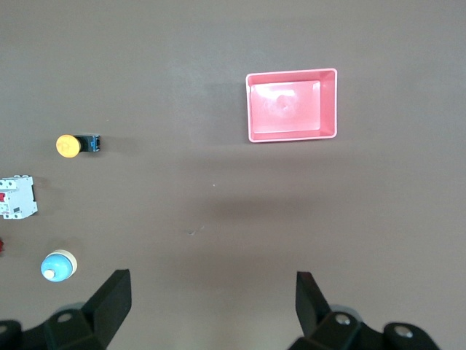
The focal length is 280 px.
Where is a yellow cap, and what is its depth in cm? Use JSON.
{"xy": [68, 146], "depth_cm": 46.7}
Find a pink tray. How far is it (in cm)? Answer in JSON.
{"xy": [292, 105], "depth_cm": 51.5}
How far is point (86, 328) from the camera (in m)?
0.103
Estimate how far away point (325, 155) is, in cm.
53.4
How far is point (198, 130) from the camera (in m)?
0.530
